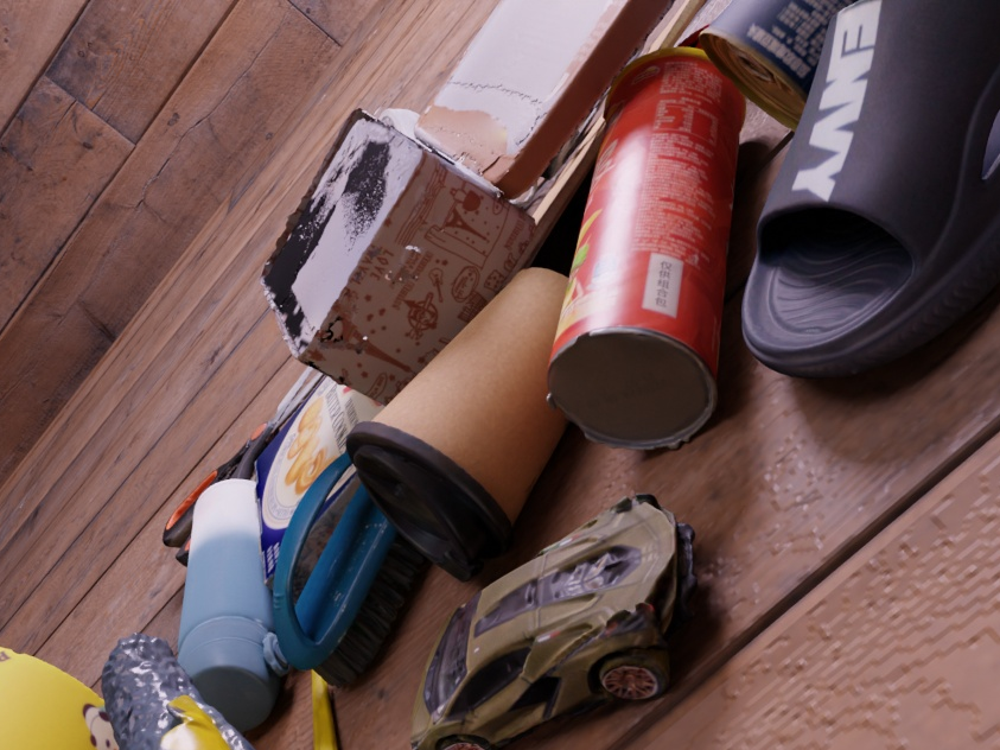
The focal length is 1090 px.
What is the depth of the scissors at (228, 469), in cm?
88.3
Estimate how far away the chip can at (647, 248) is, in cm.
50.5
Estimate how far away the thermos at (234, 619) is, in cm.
70.3
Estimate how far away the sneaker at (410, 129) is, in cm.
78.9
